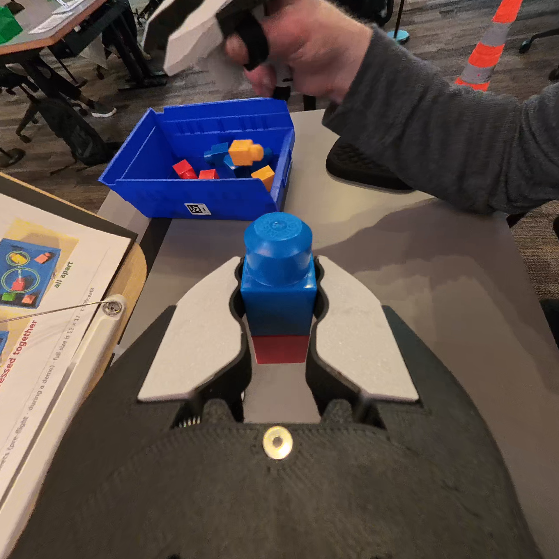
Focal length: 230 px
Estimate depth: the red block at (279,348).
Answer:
approx. 13.0 cm
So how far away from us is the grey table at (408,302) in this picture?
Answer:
approx. 32.0 cm
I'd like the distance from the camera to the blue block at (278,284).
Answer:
approx. 9.3 cm
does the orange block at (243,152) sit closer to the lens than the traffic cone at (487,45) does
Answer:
yes
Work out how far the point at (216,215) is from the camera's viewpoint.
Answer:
approx. 43.3 cm
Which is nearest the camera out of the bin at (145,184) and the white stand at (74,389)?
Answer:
the white stand
